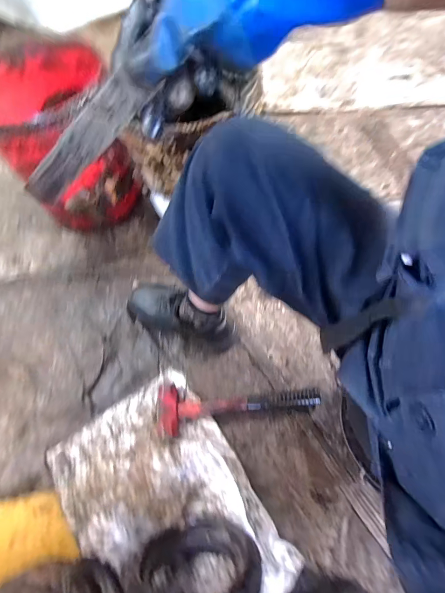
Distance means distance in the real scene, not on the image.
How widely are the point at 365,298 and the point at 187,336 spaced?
0.472 meters

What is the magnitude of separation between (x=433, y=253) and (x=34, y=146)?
74.7 cm

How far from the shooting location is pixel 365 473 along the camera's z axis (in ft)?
1.806

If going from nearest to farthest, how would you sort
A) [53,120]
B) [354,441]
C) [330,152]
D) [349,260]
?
[349,260], [354,441], [53,120], [330,152]

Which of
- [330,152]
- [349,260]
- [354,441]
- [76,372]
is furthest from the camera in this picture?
[330,152]

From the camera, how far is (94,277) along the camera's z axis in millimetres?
872

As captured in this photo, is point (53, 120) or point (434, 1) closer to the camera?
point (434, 1)

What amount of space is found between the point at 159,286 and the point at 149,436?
33.2 centimetres

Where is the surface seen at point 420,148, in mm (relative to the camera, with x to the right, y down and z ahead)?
(545, -409, 945)

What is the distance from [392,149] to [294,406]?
750 mm

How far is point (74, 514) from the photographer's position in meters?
0.615

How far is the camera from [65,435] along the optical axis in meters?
0.706

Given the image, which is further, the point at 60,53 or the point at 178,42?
the point at 60,53

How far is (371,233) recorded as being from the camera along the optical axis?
38.5 cm

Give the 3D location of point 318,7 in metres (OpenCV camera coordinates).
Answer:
(0.072, -0.216, 0.256)

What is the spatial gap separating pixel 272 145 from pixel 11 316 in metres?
0.746

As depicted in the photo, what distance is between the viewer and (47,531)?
24.79 inches

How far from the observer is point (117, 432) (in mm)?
673

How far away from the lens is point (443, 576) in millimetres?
290

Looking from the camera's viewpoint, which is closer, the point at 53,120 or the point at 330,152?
the point at 53,120

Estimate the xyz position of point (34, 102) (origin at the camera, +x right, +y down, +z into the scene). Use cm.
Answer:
(-46.0, -47.5, 83.9)

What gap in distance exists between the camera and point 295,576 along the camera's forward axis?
1.676ft

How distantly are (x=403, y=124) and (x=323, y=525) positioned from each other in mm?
1039
